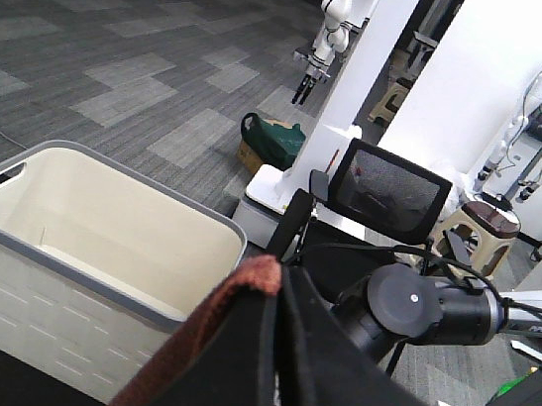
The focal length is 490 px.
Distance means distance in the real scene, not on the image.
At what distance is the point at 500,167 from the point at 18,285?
9.966 ft

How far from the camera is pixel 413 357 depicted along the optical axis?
2.250 metres

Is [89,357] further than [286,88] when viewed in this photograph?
No

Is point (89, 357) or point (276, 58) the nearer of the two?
point (89, 357)

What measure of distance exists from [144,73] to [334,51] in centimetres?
187.3

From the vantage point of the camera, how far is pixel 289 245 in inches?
61.56

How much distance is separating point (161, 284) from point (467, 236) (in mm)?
2017

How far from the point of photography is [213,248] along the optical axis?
0.833 m

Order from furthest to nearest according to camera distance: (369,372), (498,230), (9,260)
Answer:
(498,230)
(9,260)
(369,372)

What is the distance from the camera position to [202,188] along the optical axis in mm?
2572

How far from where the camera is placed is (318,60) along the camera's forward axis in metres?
2.061

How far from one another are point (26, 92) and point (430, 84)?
2479 millimetres

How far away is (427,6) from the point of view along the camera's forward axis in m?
5.779

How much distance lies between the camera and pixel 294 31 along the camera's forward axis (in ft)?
20.106

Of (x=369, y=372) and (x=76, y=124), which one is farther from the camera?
(x=76, y=124)

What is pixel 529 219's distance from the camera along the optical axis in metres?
3.578

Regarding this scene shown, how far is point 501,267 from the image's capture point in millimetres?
3263

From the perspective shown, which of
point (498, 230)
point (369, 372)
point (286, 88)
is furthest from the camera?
point (286, 88)

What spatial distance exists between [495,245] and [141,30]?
3.320 m

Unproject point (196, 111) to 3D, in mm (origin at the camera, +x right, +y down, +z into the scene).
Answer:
(-504, -622, 3292)

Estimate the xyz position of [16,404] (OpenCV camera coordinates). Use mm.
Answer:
(-326, 257, 650)

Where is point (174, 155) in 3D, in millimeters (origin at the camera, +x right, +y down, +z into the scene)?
(-538, -264, 2731)

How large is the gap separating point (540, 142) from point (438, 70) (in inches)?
30.18
